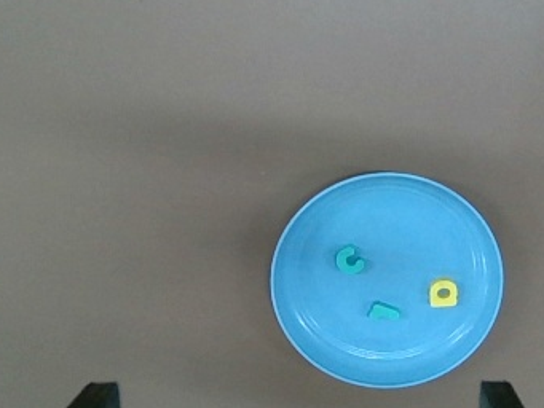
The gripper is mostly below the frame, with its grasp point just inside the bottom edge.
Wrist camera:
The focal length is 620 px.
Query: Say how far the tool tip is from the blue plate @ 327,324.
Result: 39.5 centimetres
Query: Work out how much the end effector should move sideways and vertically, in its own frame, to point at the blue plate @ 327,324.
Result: left: 0.1 centimetres; down: 11.5 centimetres
